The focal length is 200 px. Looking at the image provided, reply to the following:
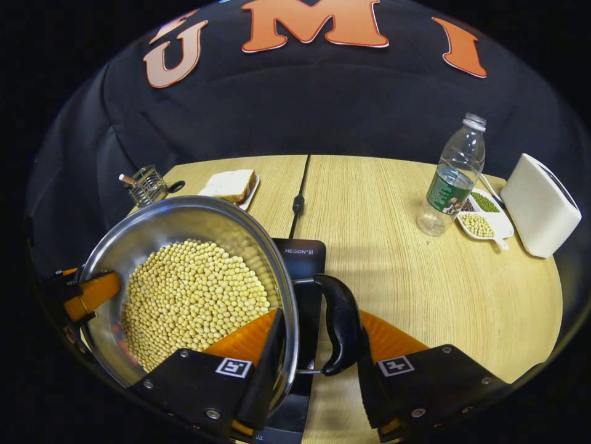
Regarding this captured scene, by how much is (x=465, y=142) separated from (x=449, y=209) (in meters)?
0.111

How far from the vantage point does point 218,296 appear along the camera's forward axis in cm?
17.1

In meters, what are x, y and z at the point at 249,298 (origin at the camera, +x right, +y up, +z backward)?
(-0.044, -0.080, -0.168)

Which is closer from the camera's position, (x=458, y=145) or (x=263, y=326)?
(x=263, y=326)

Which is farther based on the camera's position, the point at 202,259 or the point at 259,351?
the point at 202,259

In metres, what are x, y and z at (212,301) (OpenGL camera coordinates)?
(-0.083, -0.087, -0.167)

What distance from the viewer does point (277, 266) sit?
0.131 m

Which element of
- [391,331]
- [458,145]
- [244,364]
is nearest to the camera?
[244,364]

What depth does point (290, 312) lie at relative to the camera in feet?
0.358

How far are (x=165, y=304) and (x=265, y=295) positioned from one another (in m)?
0.120

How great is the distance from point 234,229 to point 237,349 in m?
0.121

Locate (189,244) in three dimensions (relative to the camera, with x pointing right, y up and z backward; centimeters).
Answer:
(-12.8, -2.9, -21.1)

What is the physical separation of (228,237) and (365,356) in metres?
0.168

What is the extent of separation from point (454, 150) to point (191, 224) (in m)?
0.323

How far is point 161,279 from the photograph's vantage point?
7.19 inches

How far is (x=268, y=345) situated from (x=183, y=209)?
17.0 cm

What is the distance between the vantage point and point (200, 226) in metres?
0.199

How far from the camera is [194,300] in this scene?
16.8 centimetres

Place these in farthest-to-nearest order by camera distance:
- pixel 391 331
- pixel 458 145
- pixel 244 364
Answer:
pixel 458 145
pixel 391 331
pixel 244 364

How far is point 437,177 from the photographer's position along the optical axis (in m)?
0.210

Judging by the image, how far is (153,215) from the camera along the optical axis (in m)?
0.183

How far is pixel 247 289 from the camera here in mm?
174

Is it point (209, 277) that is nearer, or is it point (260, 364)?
point (260, 364)
